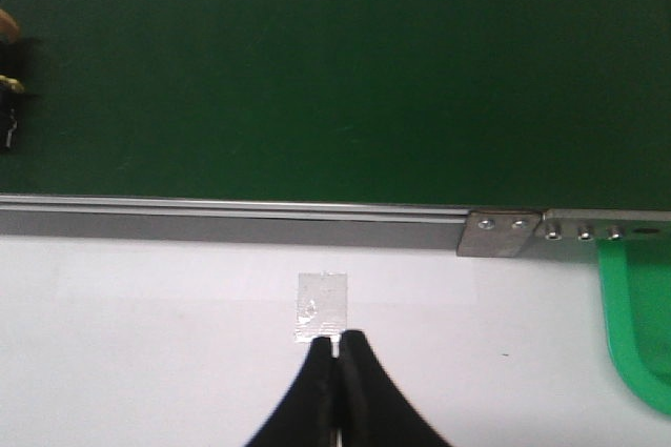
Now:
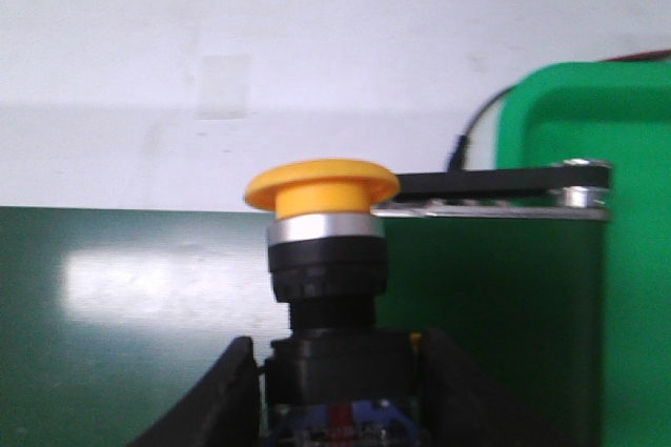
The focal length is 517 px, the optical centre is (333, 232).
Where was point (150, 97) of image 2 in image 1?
out of view
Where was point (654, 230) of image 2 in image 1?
out of view
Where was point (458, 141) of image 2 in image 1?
out of view
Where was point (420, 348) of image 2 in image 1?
on the gripper
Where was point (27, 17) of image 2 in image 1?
out of view
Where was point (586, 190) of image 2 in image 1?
out of view
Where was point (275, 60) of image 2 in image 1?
out of view
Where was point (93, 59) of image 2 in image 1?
out of view
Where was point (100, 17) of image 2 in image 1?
out of view
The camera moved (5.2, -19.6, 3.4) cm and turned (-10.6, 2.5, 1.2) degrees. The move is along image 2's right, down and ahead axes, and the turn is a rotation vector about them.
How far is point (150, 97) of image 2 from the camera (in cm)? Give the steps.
Same point in image 1: out of view, so can't triangulate
Depth: about 31.6 cm
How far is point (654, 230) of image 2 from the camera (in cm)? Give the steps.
Same point in image 1: out of view, so can't triangulate
Depth: about 28.6 cm
